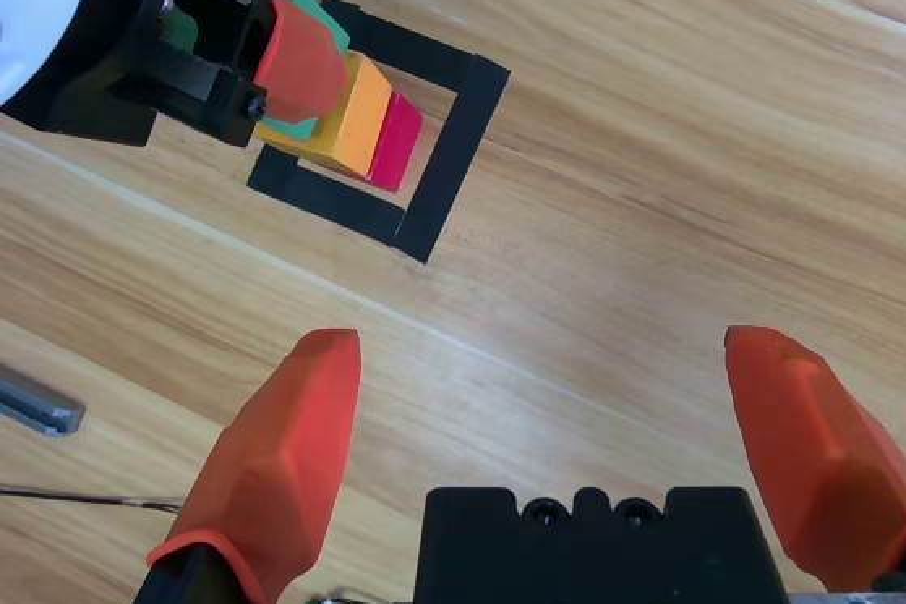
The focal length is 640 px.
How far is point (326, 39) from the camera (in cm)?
18.1
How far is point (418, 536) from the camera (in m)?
0.318
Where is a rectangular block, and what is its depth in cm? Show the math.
Position in the image: (401, 127)
Opposite edges: (382, 189), (409, 102)
Size in the image = sqrt((409 - 382)**2 + (189 - 102)**2) = 91 px
Actual size ~ 4.1 cm
Depth = focal length * actual size / size in the image = 640 * 4.1 / 91 = 28.8 cm
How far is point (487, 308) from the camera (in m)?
0.312
